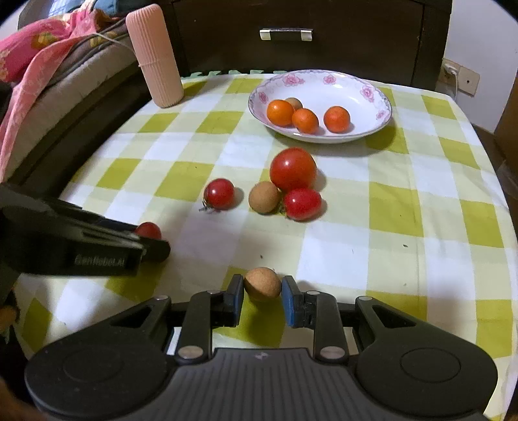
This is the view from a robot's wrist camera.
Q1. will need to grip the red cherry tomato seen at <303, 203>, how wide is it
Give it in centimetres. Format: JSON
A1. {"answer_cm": 3.4}

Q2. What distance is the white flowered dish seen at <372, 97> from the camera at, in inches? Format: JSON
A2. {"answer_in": 10.9}

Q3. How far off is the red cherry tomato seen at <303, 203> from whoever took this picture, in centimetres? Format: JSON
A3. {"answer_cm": 20.2}

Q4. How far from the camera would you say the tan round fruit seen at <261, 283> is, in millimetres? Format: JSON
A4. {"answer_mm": 139}

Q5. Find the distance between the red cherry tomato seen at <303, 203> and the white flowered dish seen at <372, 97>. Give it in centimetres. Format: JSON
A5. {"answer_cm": 21.4}

